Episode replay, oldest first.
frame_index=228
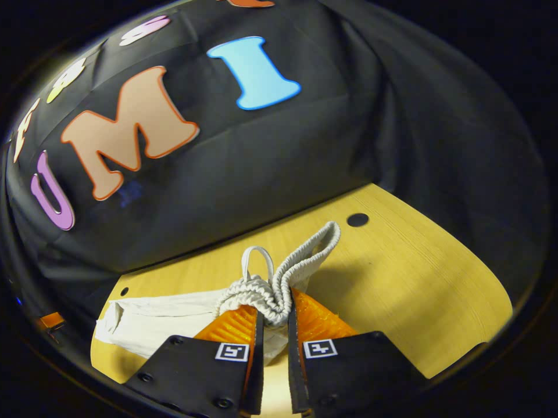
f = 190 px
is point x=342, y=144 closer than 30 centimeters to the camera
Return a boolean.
False
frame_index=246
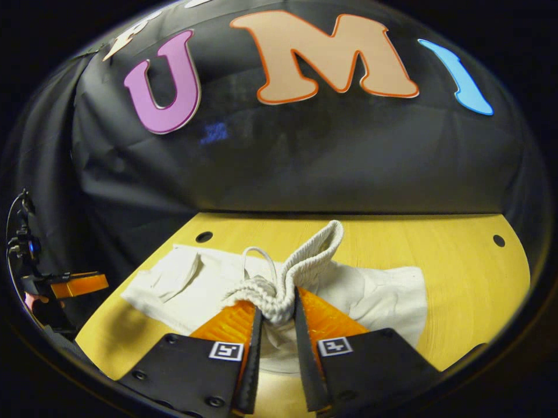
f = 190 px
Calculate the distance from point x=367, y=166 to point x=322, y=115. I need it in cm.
I'd say 13.6 centimeters.
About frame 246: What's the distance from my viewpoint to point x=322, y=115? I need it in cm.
The camera is 26.9 centimeters from point x=322, y=115.
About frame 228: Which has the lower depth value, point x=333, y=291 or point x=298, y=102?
It looks like point x=333, y=291 is nearer.
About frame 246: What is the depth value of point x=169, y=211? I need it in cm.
Point x=169, y=211 sits about 56.8 centimeters away.
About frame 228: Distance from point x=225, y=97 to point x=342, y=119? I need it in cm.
Estimated: 32.4 centimeters.
